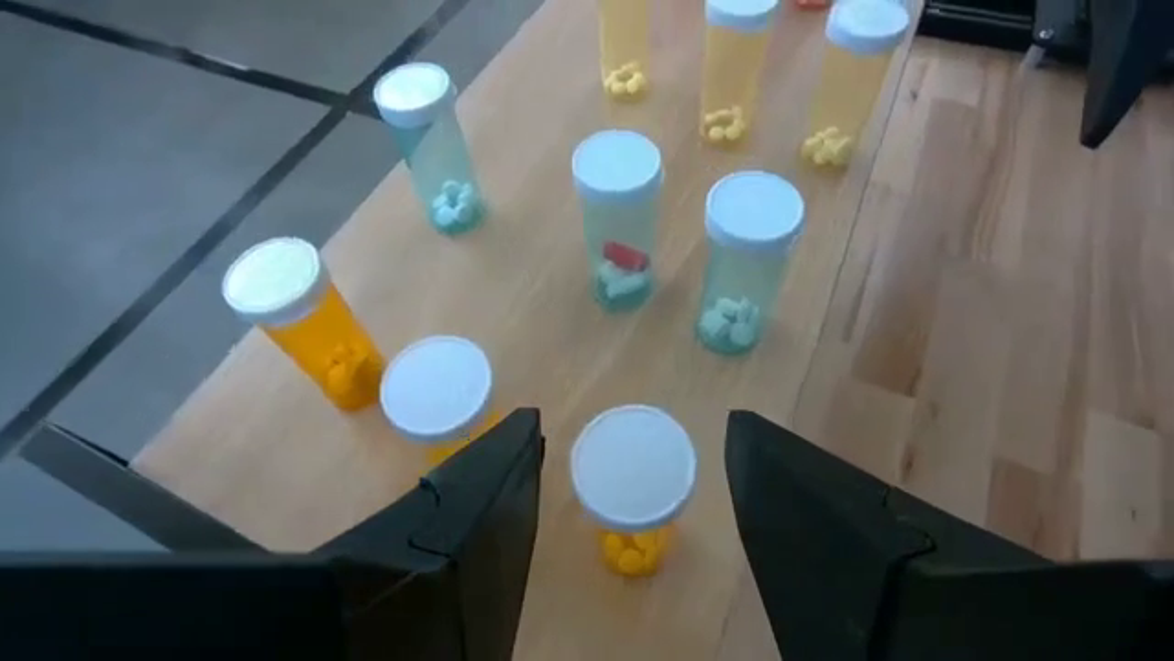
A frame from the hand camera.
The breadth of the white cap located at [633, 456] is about 26 mm.
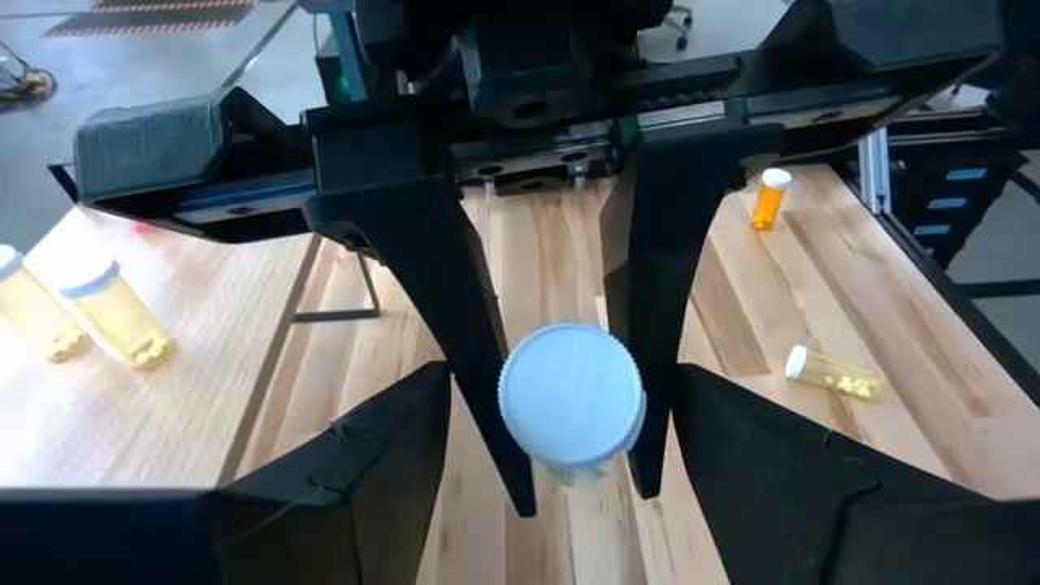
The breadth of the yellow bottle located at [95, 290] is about 26 mm.
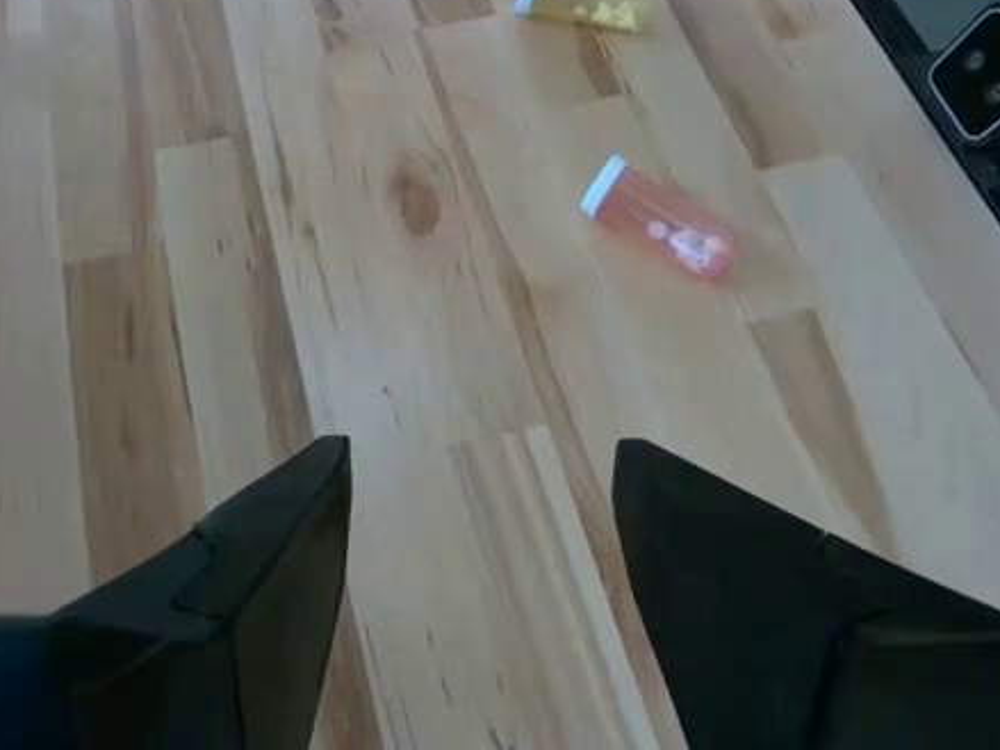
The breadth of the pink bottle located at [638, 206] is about 27 mm.
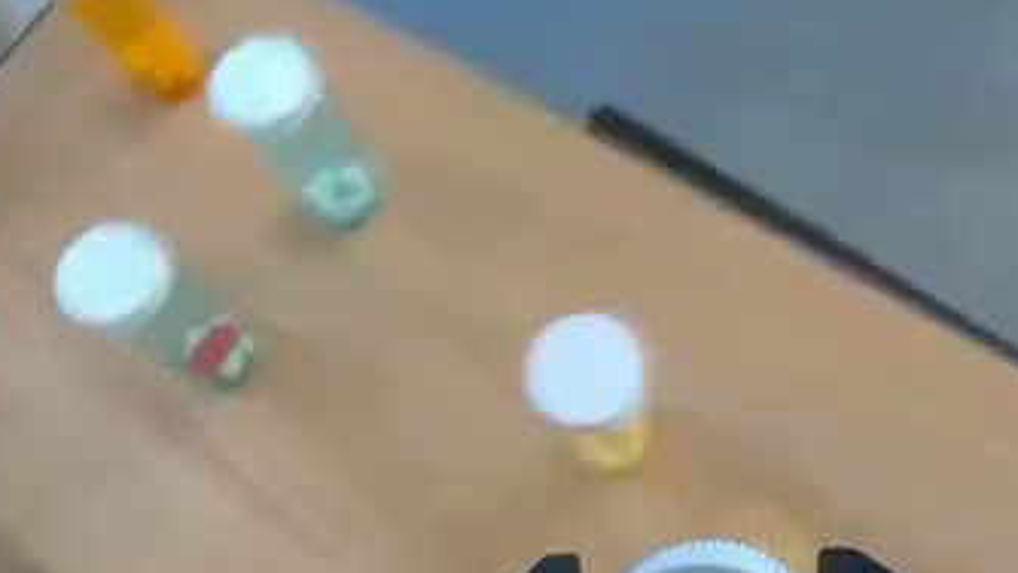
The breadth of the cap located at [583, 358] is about 27 mm.
